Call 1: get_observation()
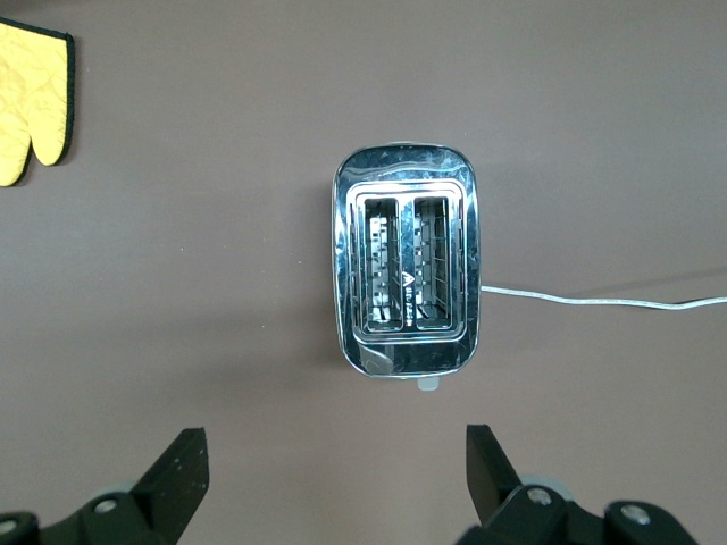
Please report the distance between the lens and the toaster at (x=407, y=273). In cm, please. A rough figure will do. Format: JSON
{"answer_cm": 46}
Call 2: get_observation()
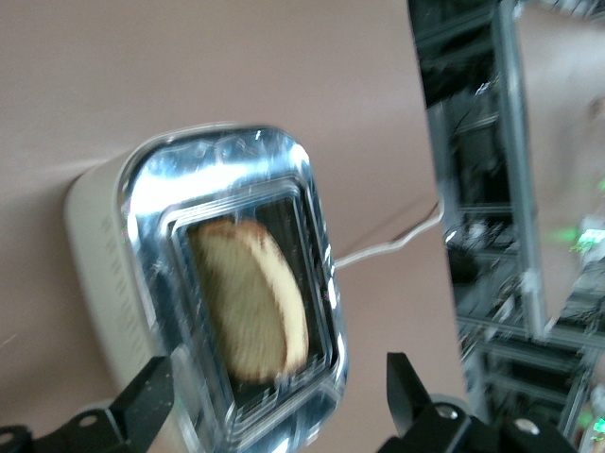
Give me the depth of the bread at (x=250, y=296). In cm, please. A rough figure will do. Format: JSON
{"answer_cm": 23}
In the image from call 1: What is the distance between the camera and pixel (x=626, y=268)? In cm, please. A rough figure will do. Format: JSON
{"answer_cm": 64}
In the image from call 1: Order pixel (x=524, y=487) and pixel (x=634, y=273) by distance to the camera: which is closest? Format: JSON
{"answer": "pixel (x=524, y=487)"}
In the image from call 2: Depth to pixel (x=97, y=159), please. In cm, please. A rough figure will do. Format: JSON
{"answer_cm": 34}
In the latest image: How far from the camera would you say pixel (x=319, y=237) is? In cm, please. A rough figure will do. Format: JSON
{"answer_cm": 29}
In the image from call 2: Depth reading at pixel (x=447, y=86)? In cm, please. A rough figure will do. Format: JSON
{"answer_cm": 135}
